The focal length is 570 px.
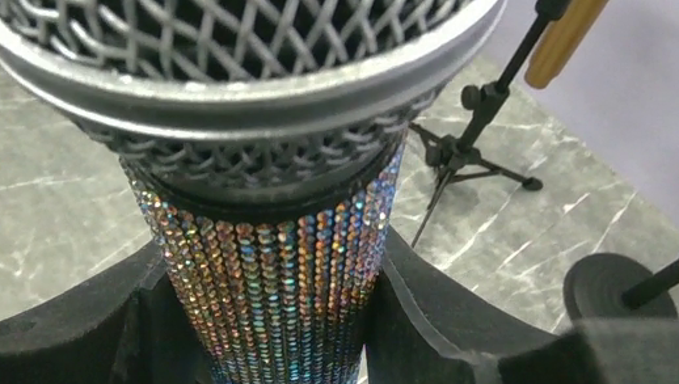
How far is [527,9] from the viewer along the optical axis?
662mm

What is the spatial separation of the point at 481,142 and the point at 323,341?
1.921ft

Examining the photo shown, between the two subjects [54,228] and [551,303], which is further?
[551,303]

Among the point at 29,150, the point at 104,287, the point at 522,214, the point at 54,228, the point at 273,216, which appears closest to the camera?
the point at 273,216

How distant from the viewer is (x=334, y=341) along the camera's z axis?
10.4 cm

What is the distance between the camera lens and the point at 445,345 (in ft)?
0.218

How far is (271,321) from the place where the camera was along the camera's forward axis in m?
0.091

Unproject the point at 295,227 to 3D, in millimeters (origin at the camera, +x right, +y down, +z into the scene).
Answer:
(-6, 4, 72)

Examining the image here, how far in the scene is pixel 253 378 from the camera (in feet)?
0.362

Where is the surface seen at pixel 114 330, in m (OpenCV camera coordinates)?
(-0.030, 0.018, 0.074)

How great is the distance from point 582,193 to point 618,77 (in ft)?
0.427

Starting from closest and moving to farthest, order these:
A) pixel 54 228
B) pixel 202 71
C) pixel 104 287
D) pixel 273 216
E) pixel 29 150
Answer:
1. pixel 202 71
2. pixel 273 216
3. pixel 104 287
4. pixel 54 228
5. pixel 29 150

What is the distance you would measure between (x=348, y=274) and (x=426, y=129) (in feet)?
1.886

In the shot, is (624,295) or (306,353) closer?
(306,353)

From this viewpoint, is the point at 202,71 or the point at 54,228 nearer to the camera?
the point at 202,71

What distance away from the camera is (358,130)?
2.23 inches

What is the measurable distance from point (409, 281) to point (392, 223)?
48.5 centimetres

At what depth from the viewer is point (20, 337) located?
0.212 feet

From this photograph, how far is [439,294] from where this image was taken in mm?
90

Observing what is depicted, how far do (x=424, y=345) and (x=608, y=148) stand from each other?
67.8 centimetres

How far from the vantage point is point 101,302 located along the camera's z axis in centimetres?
8.4

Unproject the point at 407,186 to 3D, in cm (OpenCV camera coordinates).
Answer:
(6.9, -0.6, 60.5)

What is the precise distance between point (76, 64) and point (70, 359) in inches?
1.26
